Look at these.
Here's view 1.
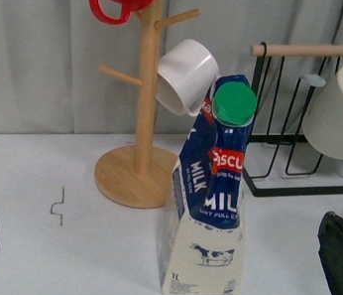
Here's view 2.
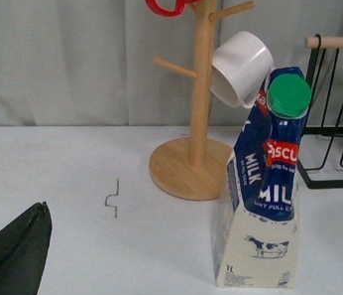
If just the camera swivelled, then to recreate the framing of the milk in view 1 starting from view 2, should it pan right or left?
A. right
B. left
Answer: A.
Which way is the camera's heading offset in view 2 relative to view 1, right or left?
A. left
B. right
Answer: A.
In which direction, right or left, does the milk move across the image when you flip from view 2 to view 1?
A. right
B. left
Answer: B.
